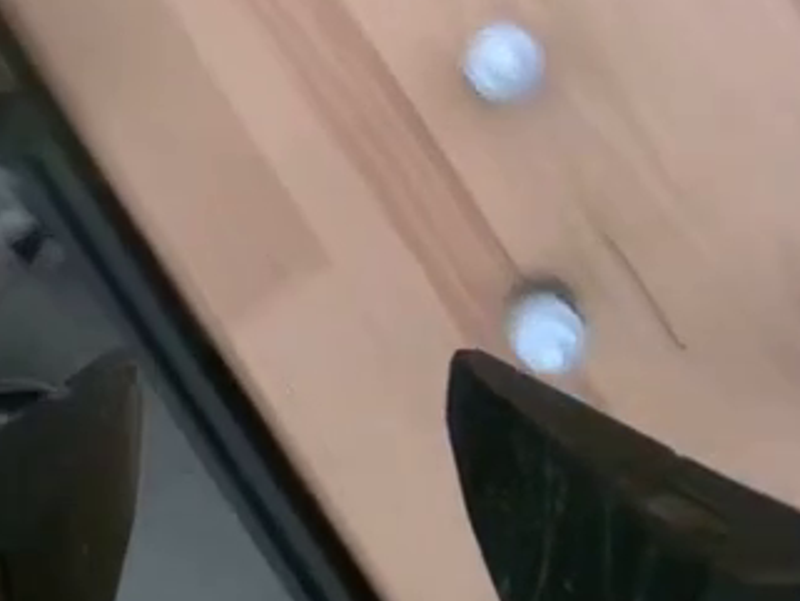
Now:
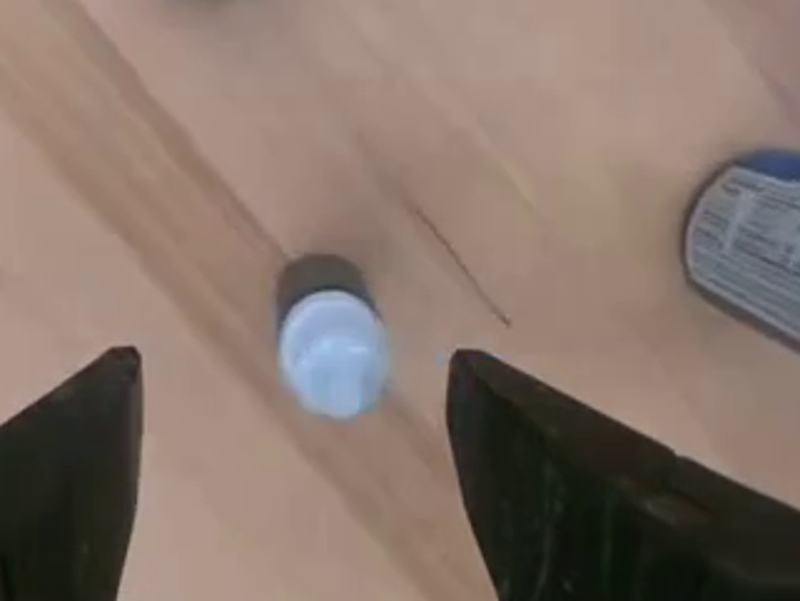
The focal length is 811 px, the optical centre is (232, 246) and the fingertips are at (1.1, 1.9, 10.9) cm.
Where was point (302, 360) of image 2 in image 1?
[526, 349]
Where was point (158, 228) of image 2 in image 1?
[437, 246]
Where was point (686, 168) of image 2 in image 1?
out of view
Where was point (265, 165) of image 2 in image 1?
[517, 215]
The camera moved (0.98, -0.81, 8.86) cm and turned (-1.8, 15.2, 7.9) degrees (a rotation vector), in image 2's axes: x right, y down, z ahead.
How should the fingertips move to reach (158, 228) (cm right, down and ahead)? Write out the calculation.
Match in image 1: (437, 246)
Lens distortion: small
Corrected for the turn = (437, 246) rotated by (1.8, -15.2, -7.9) degrees = (215, 208)
Parallax in x = 215 − 158 = 57 px
Pixels from centre = 215 − 232 = -17 px
Depth = (focal length × move right − pixels from centre × move ahead) / parallax = (811 × 0.98 − (-17) × 8.86) / 57 = (794.78 − (-150.62)) / 57 = 945.4 / 57 = 16.6 cm
Right of the camera = (x − centre x) × depth / focal length = (158 − 232) × 16.6 / 811 = -1.5 cm
Down from the camera = (y − centre y) × depth / focal length = (228 − 246) × 16.6 / 811 = -0.4 cm
Offset = (right, down, depth) − fingertips = (-1.5, -0.4, 16.6) − (1.1, 1.9, 10.9) = (-2.6, -2.3, 5.7) cm
If I closed now, would that point be between the fingertips? no
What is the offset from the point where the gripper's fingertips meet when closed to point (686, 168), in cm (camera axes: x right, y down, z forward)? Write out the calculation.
Match in image 1: out of view, so can't triangulate
Depth by eye ≈ 15.6 cm
Right of the camera = (x − centre x) × depth / focal length = (686 − 232) × 15.6 / 811 = 8.7 cm
Down from the camera = (y − centre y) × depth / focal length = (168 − 246) × 15.6 / 811 = -1.5 cm
Offset = (right, down, depth) − fingertips = (8.7, -1.5, 15.6) − (1.1, 1.9, 10.9) = (7.6, -3.4, 4.7) cm
If I closed now, would that point be between the fingertips? no
